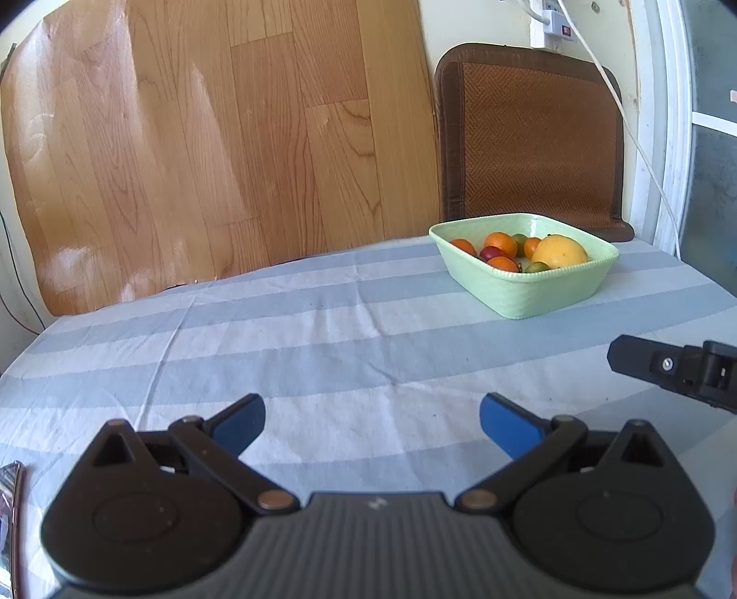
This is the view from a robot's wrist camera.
- Of the two, the pale green basket at <530, 295> and the wood-pattern sheet at <207, 138>, which one is farther back?
= wood-pattern sheet
- Say the depth of the large yellow fruit at <560, 251>. Answer in cm. Number only.
= 28.8
- Depth to the spot at pixel <315, 378>, please. Answer in cm. Number only.
= 26.2
- At what distance from the camera does the brown woven mat at <530, 138> appear (cm)? Number only.
= 44.0
- please estimate depth for the spot at pixel <210, 401>
Answer in cm. Number only.
= 24.7
- Distance to the spot at pixel <611, 155> exceeds distance to the spot at pixel <354, 295> by how much (cm)? Number only.
= 9.3
- In this picture, how far from the camera is the spot at pixel <100, 275> (cm)? Number only.
= 44.3
- distance camera the spot at pixel <458, 101>
Answer in cm. Number only.
= 39.5
